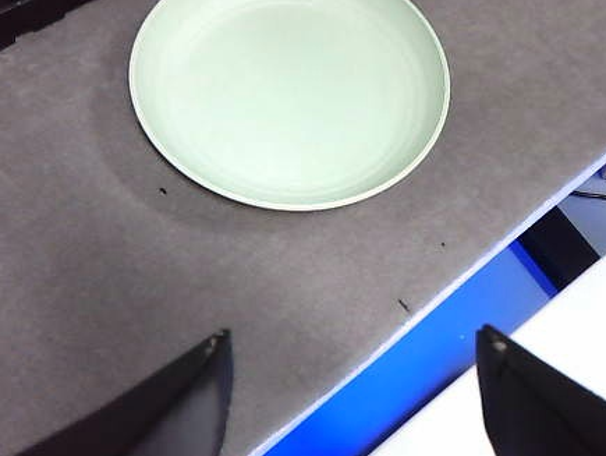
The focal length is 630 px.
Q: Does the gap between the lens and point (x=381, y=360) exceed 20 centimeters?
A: yes
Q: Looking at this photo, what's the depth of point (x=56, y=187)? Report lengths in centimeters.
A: 38.9 centimeters
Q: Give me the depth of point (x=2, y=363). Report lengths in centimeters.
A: 34.6 centimeters
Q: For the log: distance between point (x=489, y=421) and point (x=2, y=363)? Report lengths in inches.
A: 11.7 inches
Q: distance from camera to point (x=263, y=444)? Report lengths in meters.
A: 0.331 meters
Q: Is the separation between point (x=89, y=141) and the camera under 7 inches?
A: no
